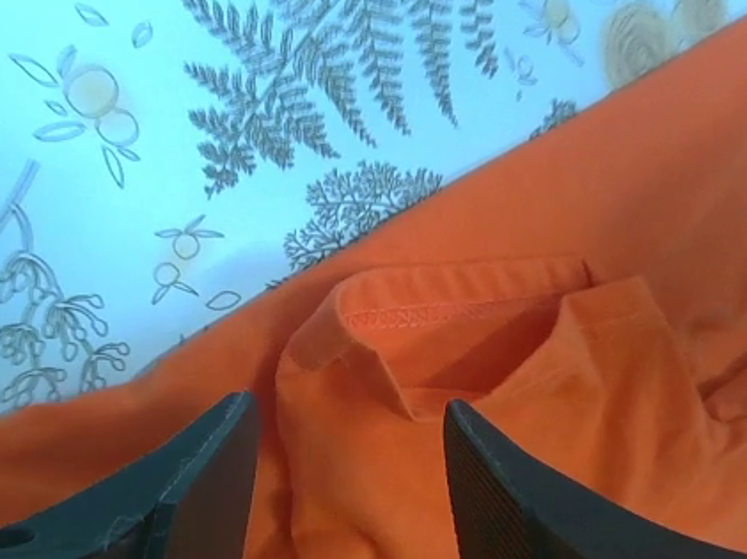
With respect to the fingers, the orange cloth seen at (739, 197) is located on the right.
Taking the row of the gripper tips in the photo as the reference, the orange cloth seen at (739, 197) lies above it.
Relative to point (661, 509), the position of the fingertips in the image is higher.
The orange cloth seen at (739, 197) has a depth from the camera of 0.280 m.
